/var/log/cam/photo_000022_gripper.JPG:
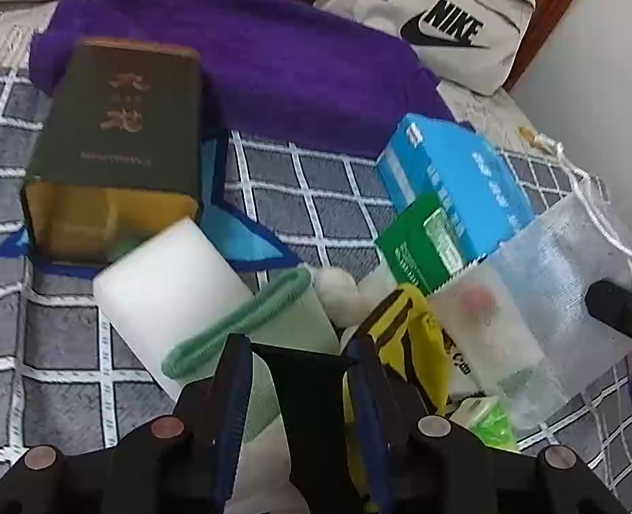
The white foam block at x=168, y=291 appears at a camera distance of 15.3 cm.
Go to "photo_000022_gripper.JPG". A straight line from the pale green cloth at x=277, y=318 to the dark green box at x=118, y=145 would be 9.8 cm long.
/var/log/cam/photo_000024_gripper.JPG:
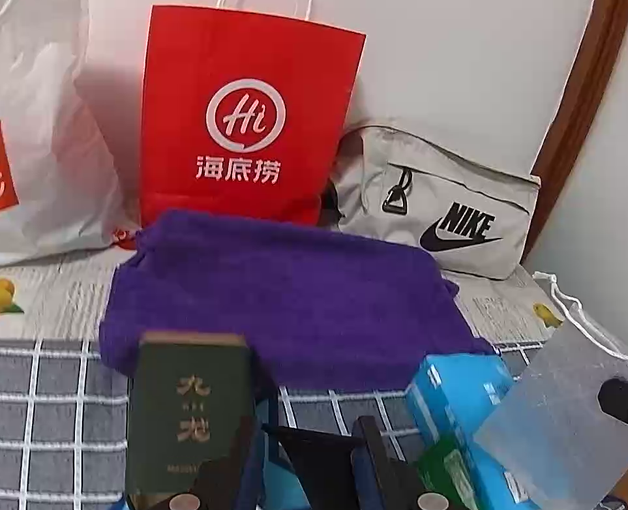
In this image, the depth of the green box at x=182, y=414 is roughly 21.2 cm.
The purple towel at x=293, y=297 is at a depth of 41.7 cm.
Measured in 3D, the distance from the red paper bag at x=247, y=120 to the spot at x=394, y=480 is 40.6 cm.
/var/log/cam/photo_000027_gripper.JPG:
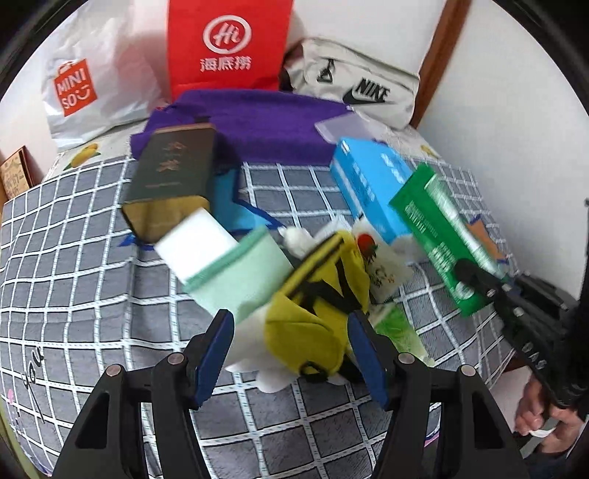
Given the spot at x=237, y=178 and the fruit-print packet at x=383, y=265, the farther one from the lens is the spot at x=237, y=178.
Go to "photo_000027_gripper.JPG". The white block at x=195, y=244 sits 14.9 cm from the camera.
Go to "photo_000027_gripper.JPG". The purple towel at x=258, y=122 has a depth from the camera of 33.0 cm.
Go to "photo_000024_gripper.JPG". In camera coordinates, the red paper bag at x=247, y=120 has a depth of 42.0 cm.
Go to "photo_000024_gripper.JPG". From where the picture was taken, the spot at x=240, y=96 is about 40.1 cm away.
